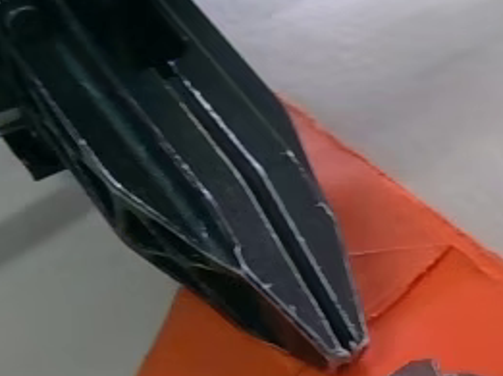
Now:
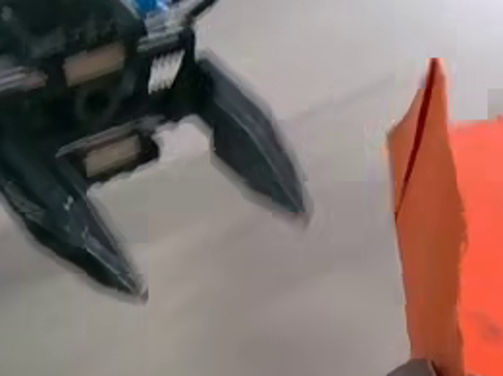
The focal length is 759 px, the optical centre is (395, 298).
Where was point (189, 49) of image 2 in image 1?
moved
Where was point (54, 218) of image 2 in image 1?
moved
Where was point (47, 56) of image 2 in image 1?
moved
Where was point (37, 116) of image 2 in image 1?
moved
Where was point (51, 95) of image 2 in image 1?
moved
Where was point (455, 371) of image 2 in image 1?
on the gripper
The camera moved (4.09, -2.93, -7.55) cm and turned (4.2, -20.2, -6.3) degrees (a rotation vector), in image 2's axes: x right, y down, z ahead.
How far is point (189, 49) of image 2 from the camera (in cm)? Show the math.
In image 1: it moved, so can't triangulate
Depth ≈ 24.0 cm
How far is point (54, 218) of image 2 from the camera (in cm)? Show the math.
In image 1: it moved, so can't triangulate
Depth ≈ 20.9 cm
